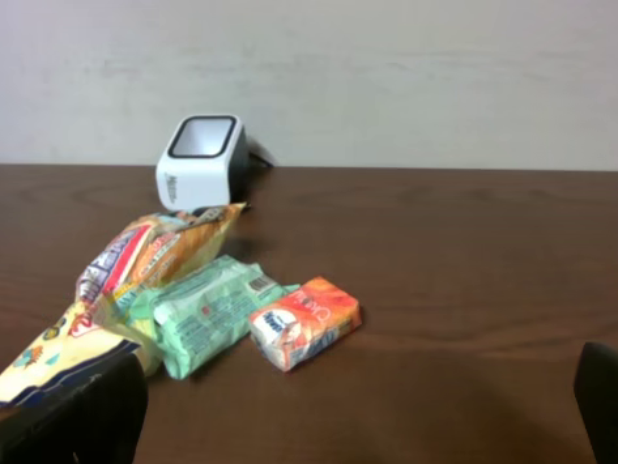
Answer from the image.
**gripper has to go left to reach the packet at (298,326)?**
yes

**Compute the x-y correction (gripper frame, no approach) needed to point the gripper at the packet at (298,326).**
left by 1.5 in, then down by 4.5 in

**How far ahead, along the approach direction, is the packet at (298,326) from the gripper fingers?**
approximately 6.9 in

